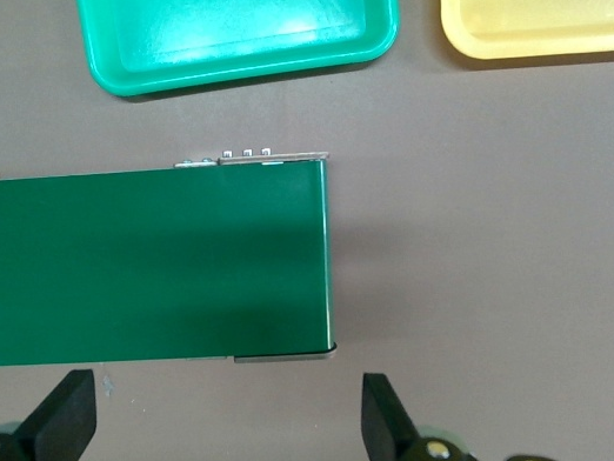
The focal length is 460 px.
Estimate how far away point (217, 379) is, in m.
0.437
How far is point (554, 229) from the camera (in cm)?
40.4
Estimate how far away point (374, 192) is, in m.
0.404
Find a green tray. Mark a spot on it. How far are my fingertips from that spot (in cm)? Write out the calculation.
Where the fingertips would meet: pixel (233, 385), depth ≈ 16.4 cm
Green tray: pixel (182, 11), depth ≈ 38.3 cm
Forward = object depth - fingertip depth = 38.3 - 16.4 = 21.9 cm
Right of the fingertips ≈ -5.7 cm
Down from the fingertips ≈ -23.6 cm
Distance = sqrt(forward^2 + right^2 + down^2) = sqrt(21.9^2 + (-5.7)^2 + (-23.6)^2) = 32.7 cm
